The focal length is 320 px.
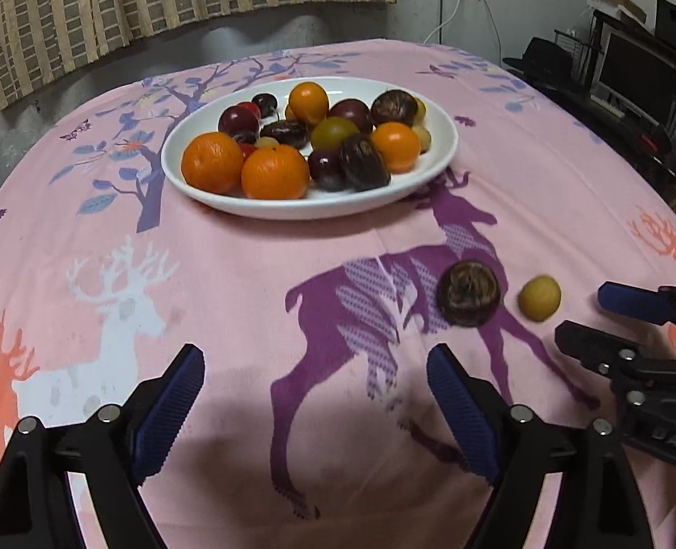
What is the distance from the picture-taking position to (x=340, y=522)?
0.342ft

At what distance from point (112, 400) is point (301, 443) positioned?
10.6cm

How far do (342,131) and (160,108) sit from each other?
1.052 ft

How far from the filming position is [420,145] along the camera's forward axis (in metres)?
0.227

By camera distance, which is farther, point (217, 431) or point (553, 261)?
point (553, 261)

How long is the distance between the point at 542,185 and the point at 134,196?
373 millimetres

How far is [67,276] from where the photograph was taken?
0.181 meters

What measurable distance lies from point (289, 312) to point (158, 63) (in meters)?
1.039

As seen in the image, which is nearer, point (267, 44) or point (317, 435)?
point (317, 435)

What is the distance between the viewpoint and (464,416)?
8.4 centimetres

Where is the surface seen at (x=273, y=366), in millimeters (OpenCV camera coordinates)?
(-31, 45, 149)

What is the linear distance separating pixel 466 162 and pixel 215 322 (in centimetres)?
24.5

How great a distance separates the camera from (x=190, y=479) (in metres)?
0.112

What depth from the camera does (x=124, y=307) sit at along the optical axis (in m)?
0.168

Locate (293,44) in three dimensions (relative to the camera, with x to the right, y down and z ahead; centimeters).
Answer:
(-12.8, -73.6, 82.6)

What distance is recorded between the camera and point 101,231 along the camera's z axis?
212 mm

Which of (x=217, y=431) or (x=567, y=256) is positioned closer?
(x=217, y=431)

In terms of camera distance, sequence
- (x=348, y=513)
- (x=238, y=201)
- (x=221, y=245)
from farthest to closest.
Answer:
(x=221, y=245), (x=238, y=201), (x=348, y=513)

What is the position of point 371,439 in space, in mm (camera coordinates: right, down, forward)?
(16, 73, 128)

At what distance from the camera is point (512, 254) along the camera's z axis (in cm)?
19.4

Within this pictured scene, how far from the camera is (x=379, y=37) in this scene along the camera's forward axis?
0.862 meters

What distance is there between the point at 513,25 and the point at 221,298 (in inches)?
56.42

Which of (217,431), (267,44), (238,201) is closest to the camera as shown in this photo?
(217,431)
